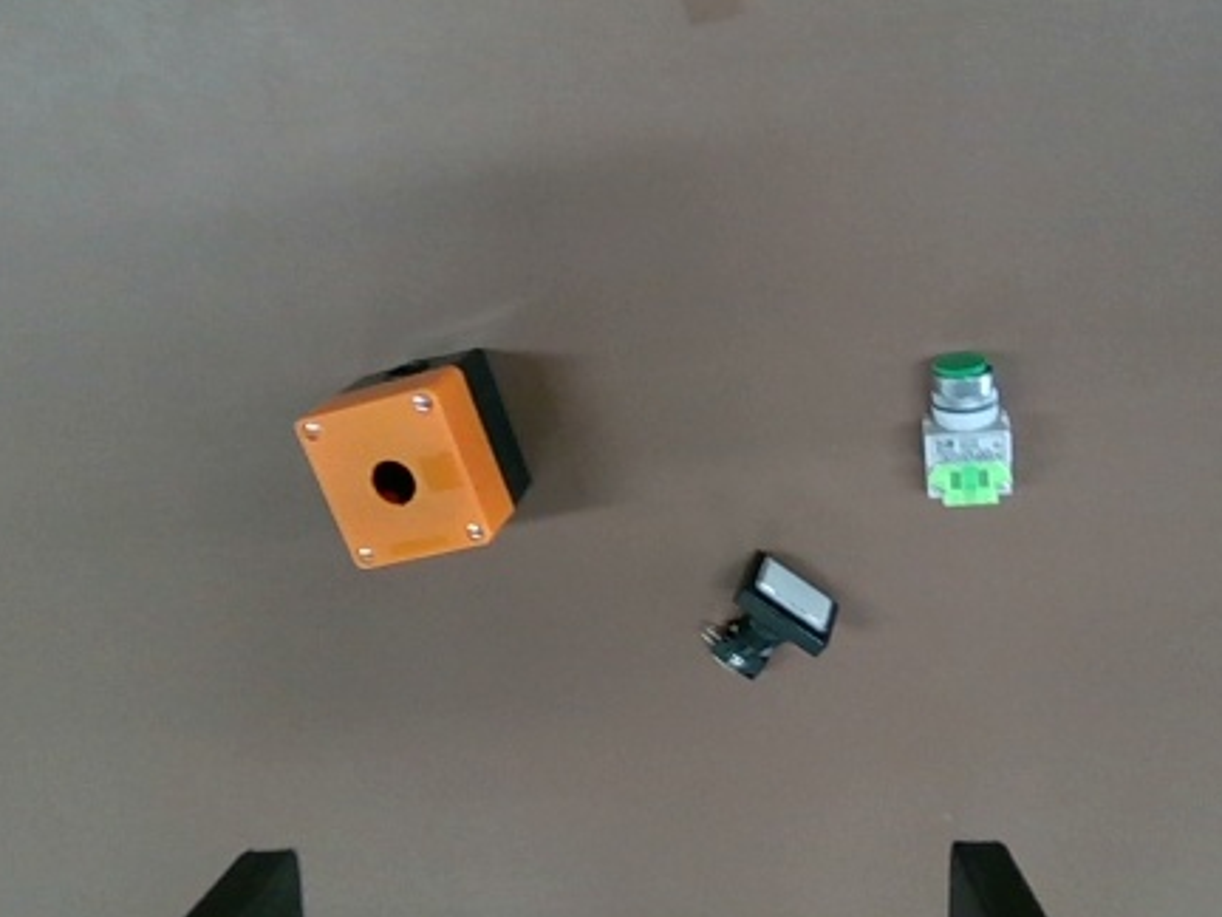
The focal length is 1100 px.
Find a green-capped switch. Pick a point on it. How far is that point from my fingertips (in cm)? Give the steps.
Where the fingertips would meet: at (633, 871), depth ≈ 16.4 cm
Green-capped switch: at (963, 434), depth ≈ 47.9 cm
Ahead = object depth - fingertip depth = 47.9 - 16.4 = 31.5 cm
Right of the fingertips ≈ 12.4 cm
Down from the fingertips ≈ -7.2 cm
Total distance = sqrt(ahead^2 + right^2 + down^2) = sqrt(31.5^2 + 12.4^2 + (-7.2)^2) = 34.6 cm
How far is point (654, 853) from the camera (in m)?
0.638
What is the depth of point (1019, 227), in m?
0.469
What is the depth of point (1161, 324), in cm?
47.5
